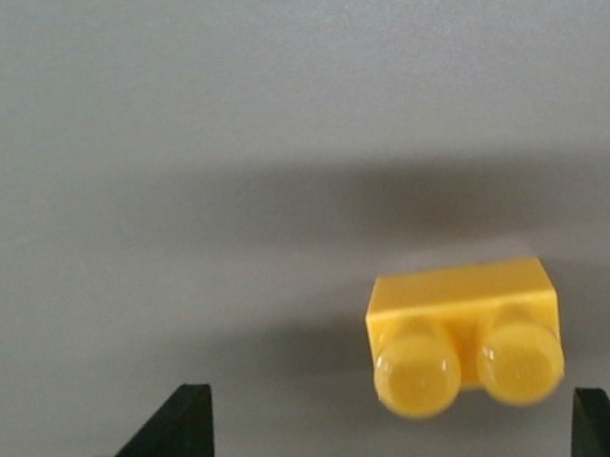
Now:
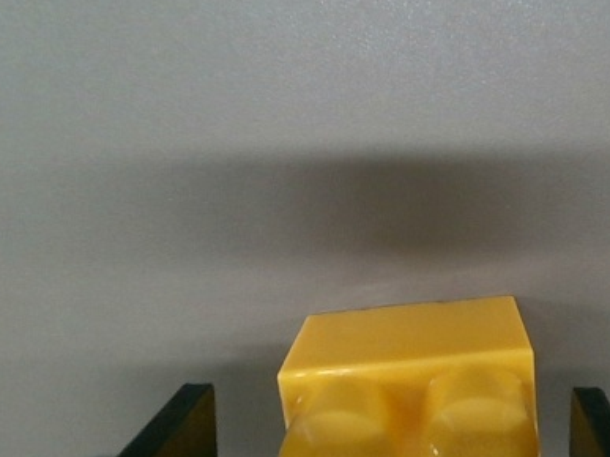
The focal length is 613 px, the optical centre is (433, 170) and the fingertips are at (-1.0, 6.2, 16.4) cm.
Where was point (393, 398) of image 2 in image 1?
[453, 330]
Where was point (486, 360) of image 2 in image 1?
[521, 301]
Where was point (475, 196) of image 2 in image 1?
[504, 180]
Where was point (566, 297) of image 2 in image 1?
[580, 256]
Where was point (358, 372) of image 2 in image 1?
[425, 312]
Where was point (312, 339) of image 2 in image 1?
[386, 291]
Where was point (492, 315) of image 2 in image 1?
[523, 271]
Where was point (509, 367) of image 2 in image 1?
[539, 306]
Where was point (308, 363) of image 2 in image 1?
[386, 307]
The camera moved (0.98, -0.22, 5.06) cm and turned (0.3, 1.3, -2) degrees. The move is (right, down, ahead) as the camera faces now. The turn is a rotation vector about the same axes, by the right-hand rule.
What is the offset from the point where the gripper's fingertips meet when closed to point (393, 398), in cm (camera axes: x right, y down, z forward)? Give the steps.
In image 1: (453, 330)
Lens distortion: small
Corrected for the turn = (453, 330) rotated by (-0.3, -1.3, 2) degrees = (433, 334)
Shift in y = 334 - 398 = -64 px
Pixels from centre = 334 - 170 = 164 px
Depth = (focal length * move down - pixels from centre * move ahead) / shift = (613 * (-0.22) - 164 * 5.06) / (-64) = (-134.86 - 829.84) / (-64) = -964.7 / (-64) = 15.1 cm
Right of the camera = (x - centre x) * depth / focal length = (393 - 433) * 15.1 / 613 = -1.0 cm
Down from the camera = (y - centre y) * depth / focal length = (398 - 170) * 15.1 / 613 = 5.6 cm
Offset = (right, down, depth) - fingertips = (-1.0, 5.6, 15.1) - (-1.0, 6.2, 16.4) = (0.0, -0.6, -1.3) cm
Is that point where the fingertips would close? yes
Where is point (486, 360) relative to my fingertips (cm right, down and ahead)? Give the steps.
In image 1: (521, 301)
Lens distortion: small
Corrected for the turn = (521, 301) rotated by (-0.3, -1.3, 2) degrees = (502, 307)
Shift in y = 307 - 360 = -53 px
Pixels from centre = 307 - 170 = 137 px
Depth = (focal length * move down - pixels from centre * move ahead) / shift = (613 * (-0.22) - 137 * 5.06) / (-53) = (-134.86 - 693.22) / (-53) = -828.08 / (-53) = 15.6 cm
Right of the camera = (x - centre x) * depth / focal length = (486 - 433) * 15.6 / 613 = 1.3 cm
Down from the camera = (y - centre y) * depth / focal length = (360 - 170) * 15.6 / 613 = 4.8 cm
Offset = (right, down, depth) - fingertips = (1.3, 4.8, 15.6) - (-1.0, 6.2, 16.4) = (2.3, -1.4, -0.8) cm
Is that point where the fingertips would close? maybe
